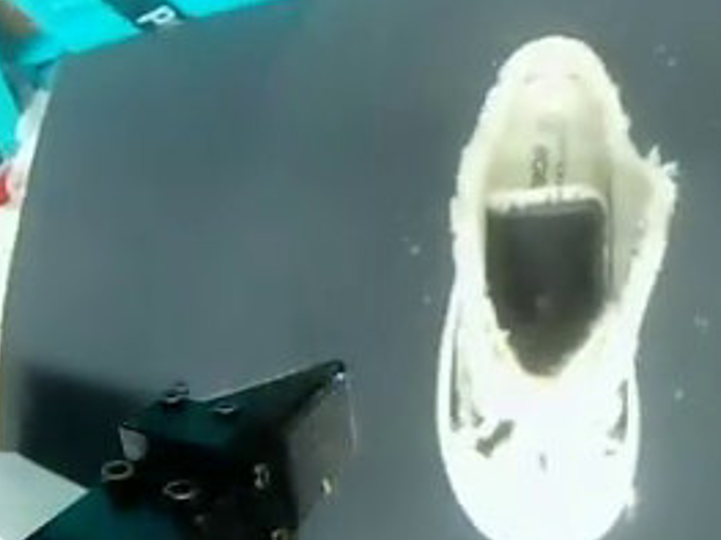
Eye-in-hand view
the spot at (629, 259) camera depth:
0.202 metres
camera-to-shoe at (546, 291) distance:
0.237 metres
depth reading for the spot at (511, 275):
0.241 metres
